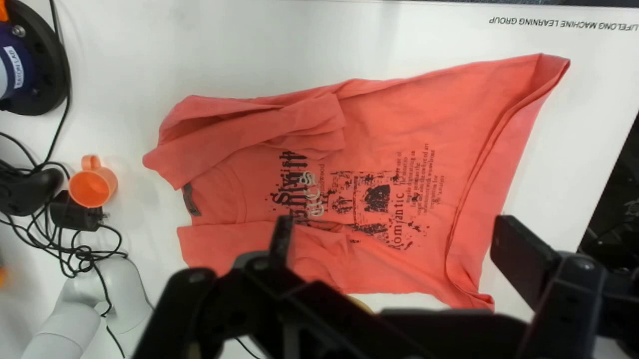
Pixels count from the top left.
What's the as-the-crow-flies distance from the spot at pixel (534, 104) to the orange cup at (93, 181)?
24.0in
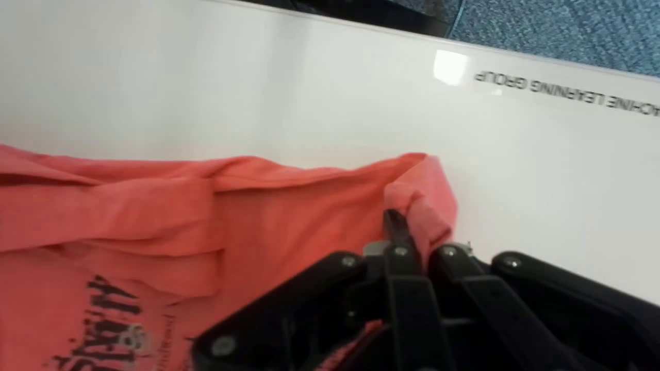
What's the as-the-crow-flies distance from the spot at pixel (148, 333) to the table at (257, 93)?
6.1in
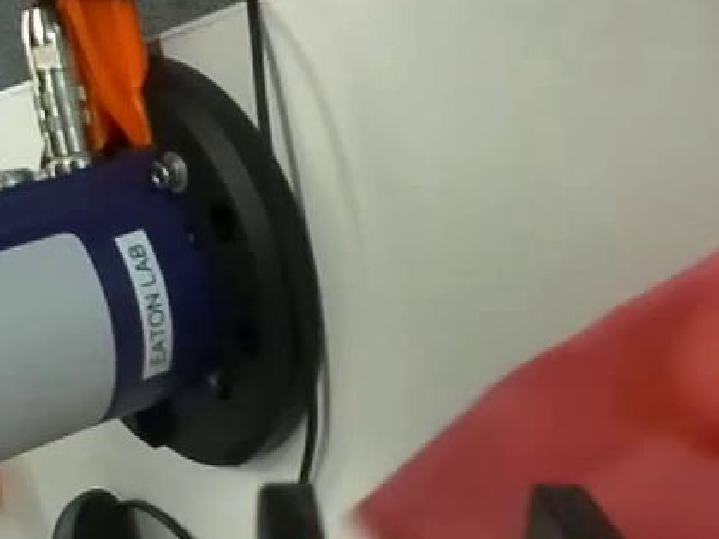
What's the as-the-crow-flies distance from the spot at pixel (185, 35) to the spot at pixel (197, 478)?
7.2in
